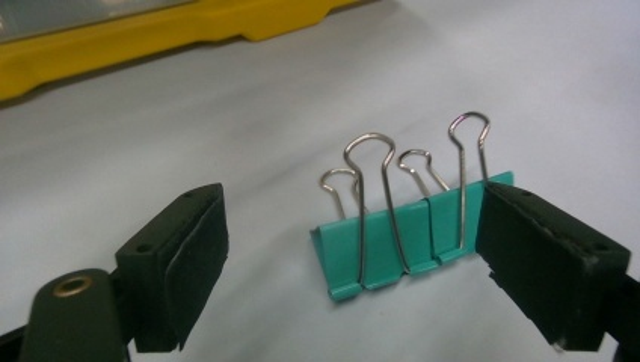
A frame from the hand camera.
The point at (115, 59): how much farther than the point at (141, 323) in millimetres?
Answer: 102 millimeters.
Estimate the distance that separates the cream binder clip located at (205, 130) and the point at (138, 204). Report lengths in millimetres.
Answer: I can't spot any cream binder clip.
